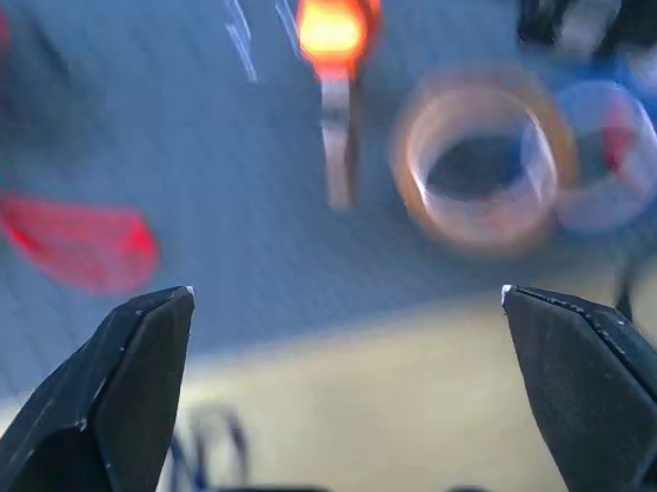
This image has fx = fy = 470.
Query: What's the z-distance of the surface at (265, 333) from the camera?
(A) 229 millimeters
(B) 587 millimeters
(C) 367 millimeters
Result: C
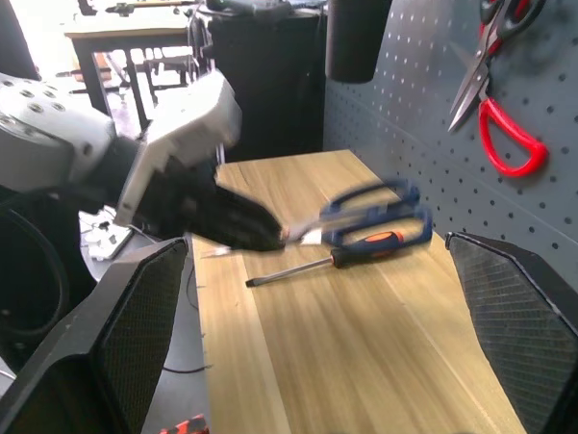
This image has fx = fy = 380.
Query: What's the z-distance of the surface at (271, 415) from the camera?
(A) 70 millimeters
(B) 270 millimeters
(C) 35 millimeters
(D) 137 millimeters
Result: B
